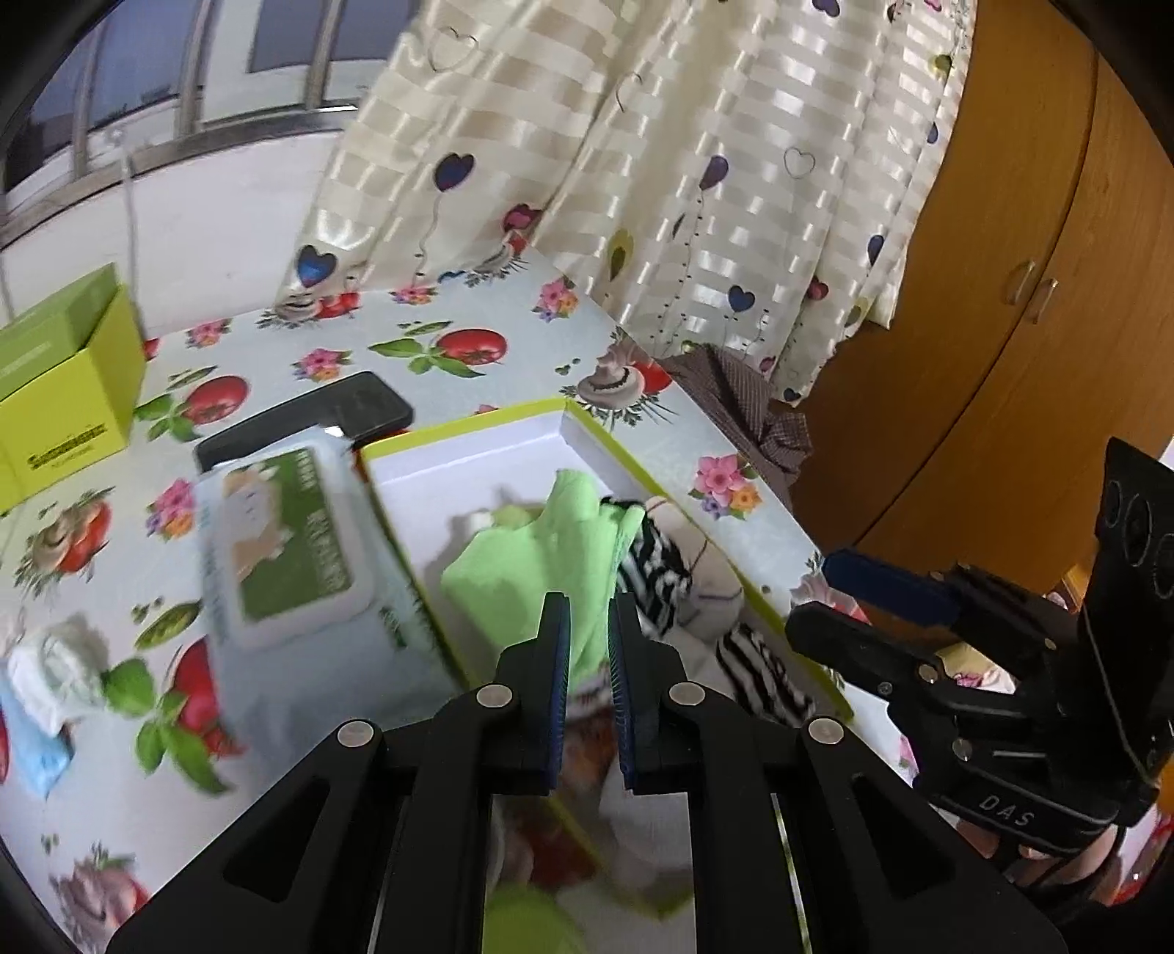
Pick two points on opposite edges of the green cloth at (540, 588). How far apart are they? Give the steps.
Physical span ≈ 7.6 cm
Edge pixels: (503, 648), (599, 497)
Apparent span = √((599 − 503)² + (648 − 497)²) = 179 px
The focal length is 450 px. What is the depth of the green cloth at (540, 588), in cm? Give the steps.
Depth = focal length × physical span ÷ apparent span = 450 × 7.6 ÷ 179 = 19.1 cm
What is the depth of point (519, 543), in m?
0.21
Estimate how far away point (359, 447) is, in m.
0.28
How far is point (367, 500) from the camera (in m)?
0.21
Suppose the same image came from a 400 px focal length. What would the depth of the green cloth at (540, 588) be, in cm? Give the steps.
Depth = focal length × physical span ÷ apparent span = 400 × 7.6 ÷ 179 = 17.0 cm
